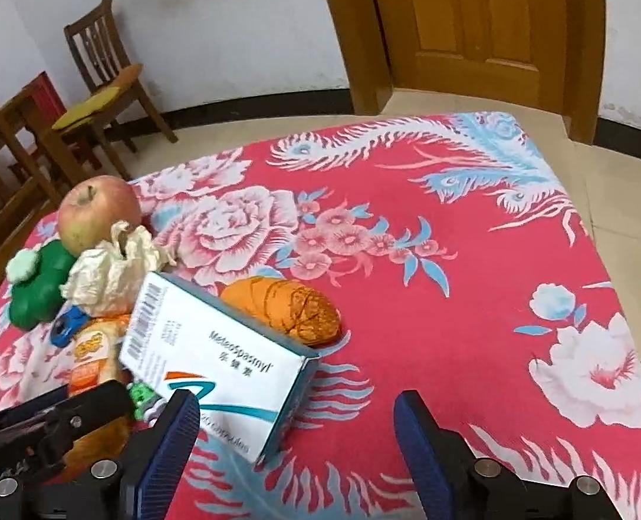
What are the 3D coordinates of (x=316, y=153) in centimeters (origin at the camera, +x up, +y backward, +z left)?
(8.5, -28.4, 0.3)

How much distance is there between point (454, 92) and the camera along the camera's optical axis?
4.643 feet

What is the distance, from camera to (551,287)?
6.23 inches

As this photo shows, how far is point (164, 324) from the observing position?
147 mm

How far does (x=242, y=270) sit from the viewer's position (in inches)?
8.55

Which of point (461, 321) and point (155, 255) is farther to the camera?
point (155, 255)

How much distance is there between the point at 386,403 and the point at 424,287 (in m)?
0.063

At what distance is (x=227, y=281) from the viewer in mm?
213

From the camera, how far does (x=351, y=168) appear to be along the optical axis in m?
0.260

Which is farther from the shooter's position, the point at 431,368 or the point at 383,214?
the point at 383,214

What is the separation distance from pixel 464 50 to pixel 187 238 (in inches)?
59.04

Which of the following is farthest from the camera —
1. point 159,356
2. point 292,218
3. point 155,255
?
point 292,218

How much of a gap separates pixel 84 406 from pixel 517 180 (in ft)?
0.910

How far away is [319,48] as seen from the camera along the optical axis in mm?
1279

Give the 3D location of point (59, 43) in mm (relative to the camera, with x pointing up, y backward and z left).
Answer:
(1397, -1503, 1533)

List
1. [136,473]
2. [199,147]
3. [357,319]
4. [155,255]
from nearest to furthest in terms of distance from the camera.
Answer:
1. [136,473]
2. [357,319]
3. [155,255]
4. [199,147]

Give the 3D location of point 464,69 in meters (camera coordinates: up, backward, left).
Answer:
(0.822, -1.312, -0.611)

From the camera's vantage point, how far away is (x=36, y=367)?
8.18 inches

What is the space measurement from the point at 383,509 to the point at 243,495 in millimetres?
59

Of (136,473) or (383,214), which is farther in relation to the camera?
(383,214)

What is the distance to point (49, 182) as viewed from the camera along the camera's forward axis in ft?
2.703

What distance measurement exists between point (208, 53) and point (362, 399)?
173.3 cm

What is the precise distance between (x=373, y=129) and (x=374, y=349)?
0.198 m
